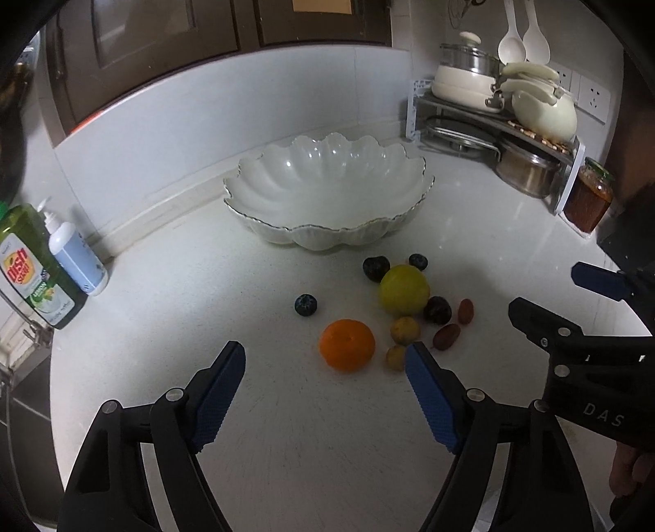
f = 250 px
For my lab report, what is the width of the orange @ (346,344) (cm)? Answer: Roughly 4.4 centimeters.
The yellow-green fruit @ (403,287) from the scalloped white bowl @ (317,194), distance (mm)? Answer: Roughly 232 millimeters.
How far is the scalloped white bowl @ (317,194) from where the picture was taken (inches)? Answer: Roughly 15.0 inches.
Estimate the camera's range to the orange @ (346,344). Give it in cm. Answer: Roughly 19.3 centimeters.
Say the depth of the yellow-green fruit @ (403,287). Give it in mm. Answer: Roughly 213 millimeters.
